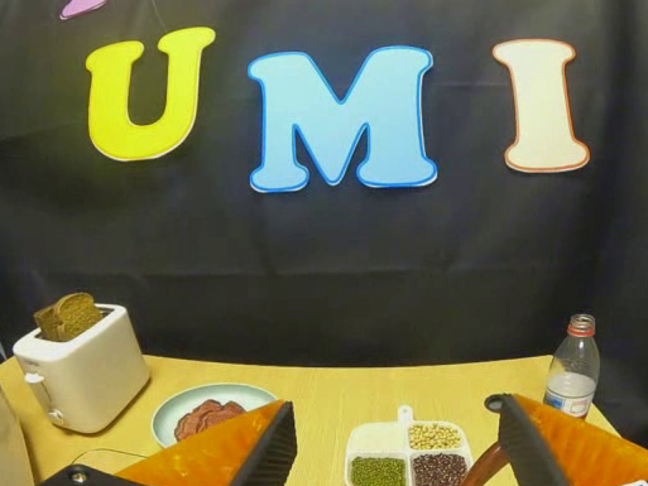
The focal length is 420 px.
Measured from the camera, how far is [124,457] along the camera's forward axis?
1.473ft

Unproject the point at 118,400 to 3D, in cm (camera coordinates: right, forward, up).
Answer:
(-35.2, 56.3, -29.1)

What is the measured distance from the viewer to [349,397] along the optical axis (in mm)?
601

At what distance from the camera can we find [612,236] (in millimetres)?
629

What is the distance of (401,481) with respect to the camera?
0.379 meters

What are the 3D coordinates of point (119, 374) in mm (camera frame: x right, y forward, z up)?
(-350, 584, -244)

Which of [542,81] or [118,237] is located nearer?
[542,81]

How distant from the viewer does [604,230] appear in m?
0.643

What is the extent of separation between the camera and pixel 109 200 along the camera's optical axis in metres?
0.787

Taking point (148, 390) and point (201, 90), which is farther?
point (201, 90)

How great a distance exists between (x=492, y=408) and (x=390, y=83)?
634mm

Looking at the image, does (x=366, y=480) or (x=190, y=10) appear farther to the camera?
(x=190, y=10)

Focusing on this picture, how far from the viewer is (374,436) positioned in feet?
1.546

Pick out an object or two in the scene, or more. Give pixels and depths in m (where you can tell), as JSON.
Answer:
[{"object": "water bottle", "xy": [575, 369]}, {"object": "white toaster", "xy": [86, 369], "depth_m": 0.508}]

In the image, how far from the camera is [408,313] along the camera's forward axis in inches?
28.69

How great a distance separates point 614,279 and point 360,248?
0.493 m

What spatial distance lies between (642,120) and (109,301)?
1.189m

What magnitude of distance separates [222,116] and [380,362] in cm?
61.5
